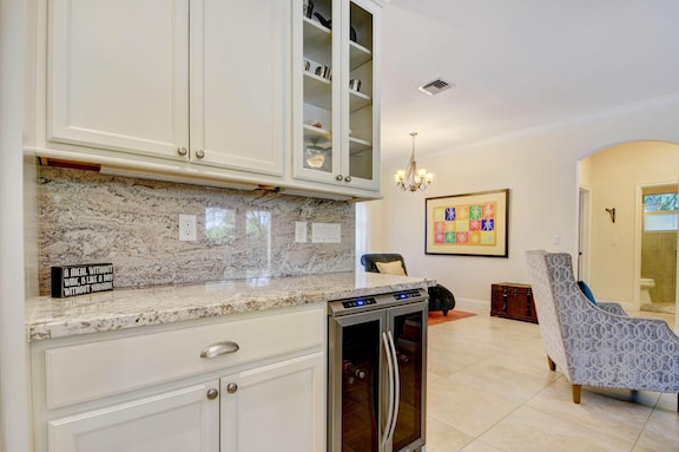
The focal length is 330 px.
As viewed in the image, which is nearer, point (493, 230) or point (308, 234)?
point (308, 234)

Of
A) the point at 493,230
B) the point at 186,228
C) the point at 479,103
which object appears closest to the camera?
the point at 186,228

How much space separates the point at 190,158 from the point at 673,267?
23.8ft

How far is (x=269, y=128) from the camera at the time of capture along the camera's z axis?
4.99 ft

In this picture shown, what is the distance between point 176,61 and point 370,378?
1508 millimetres

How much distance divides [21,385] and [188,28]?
125 cm

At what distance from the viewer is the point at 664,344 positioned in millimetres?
1947

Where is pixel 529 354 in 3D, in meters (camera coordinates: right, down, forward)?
(1.83, 1.23, 3.08)

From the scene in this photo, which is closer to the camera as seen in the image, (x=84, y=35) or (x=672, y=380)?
(x=84, y=35)

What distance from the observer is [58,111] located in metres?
1.09

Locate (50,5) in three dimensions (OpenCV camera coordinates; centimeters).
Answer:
(-91, -69, 108)

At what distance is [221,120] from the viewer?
4.58 ft

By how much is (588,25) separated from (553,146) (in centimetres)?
232

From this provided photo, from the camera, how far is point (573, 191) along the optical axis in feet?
13.6

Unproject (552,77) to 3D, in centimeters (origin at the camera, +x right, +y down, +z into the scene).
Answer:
(202, -141, 305)

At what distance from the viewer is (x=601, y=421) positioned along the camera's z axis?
194 cm

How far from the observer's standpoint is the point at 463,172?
5347 millimetres

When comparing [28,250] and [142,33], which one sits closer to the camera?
[28,250]

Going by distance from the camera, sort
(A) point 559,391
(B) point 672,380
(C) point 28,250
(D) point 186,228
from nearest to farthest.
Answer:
(C) point 28,250 → (D) point 186,228 → (B) point 672,380 → (A) point 559,391

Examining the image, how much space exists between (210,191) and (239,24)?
75cm

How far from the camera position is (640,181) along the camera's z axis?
4.84 m

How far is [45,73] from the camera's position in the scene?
1.07 metres

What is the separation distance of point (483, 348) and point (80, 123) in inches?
139
